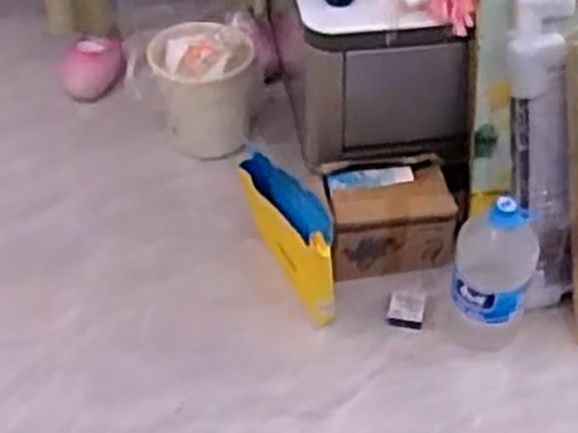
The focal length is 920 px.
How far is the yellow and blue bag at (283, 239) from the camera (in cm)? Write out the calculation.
Endpoints: (239, 162), (334, 316)
Physical size ≈ 35.2 cm
Apparent size = √((334 − 239)² + (316 − 162)²) = 181 px
Depth = focal length × physical size ÷ apparent size = 920 × 35.2 ÷ 181 = 178.9 cm
